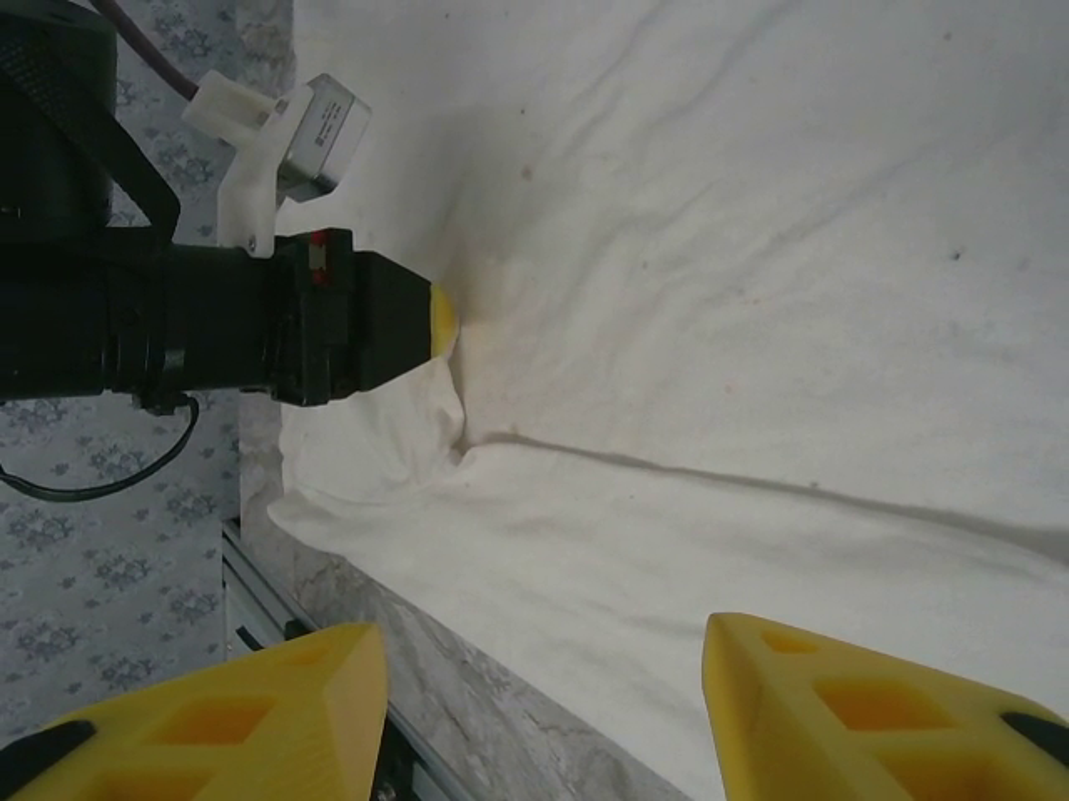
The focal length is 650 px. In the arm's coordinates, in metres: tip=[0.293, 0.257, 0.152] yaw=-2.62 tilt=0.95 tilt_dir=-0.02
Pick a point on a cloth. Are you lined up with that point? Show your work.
Cloth: pixel (747, 242)
Where the gripper would land if lowered straight down: (915, 517)
Offset right in the picture: about -0.048 m
Offset up in the picture: about 0.084 m
Picture right, in the arm's axes = (cos(yaw), sin(yaw)) = (cos(-2.62), sin(-2.62)) = (-0.867, -0.498)
Picture up, in the arm's axes = (-sin(yaw), cos(yaw)) = (0.498, -0.867)
Move = offset right * picture right + offset up * picture up = -0.048 * (-0.867, -0.498) + 0.084 * (0.498, -0.867) = (0.083, -0.049) m
New position = tip + move = (0.293, 0.257) + (0.083, -0.049) = (0.376, 0.208) m
Distance to move = sqrt(0.083^2 + (-0.049)^2) = 0.096 m
Lined up (within 0.02 m)? 0.096 >= 0.02, so no
